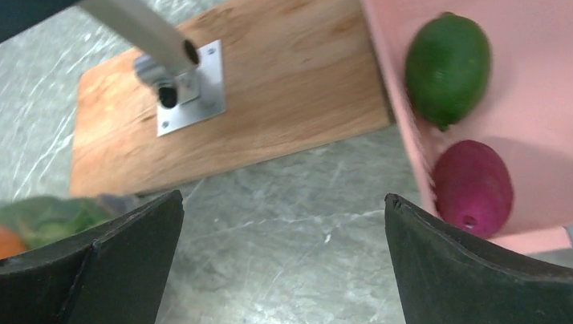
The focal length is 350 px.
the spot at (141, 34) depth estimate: 0.308 m.
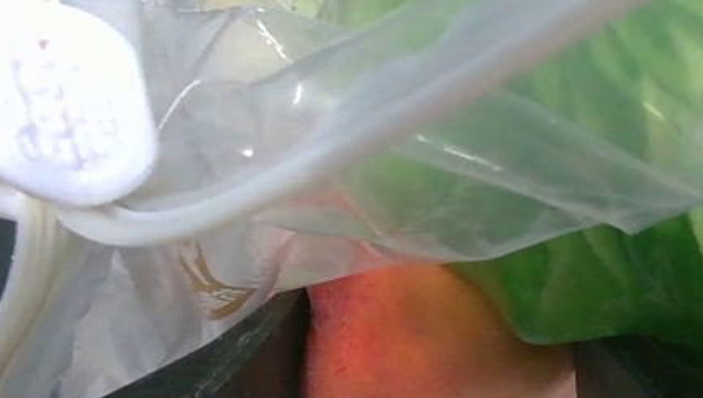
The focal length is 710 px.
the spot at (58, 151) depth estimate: 0.116 m.
